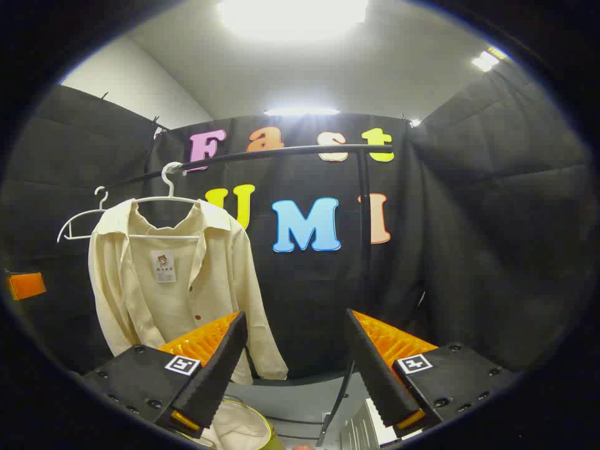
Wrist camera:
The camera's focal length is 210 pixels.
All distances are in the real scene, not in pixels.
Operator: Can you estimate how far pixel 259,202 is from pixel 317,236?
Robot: around 368 millimetres
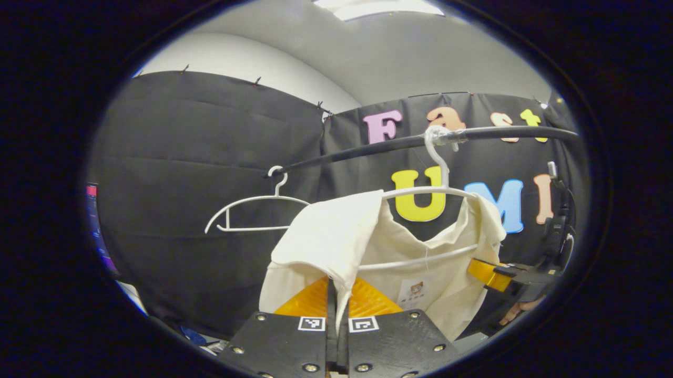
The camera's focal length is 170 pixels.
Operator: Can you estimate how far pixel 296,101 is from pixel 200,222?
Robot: around 1182 millimetres
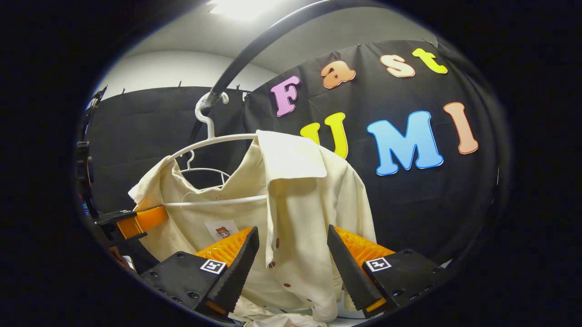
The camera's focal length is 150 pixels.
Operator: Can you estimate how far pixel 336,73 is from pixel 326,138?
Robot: around 476 millimetres
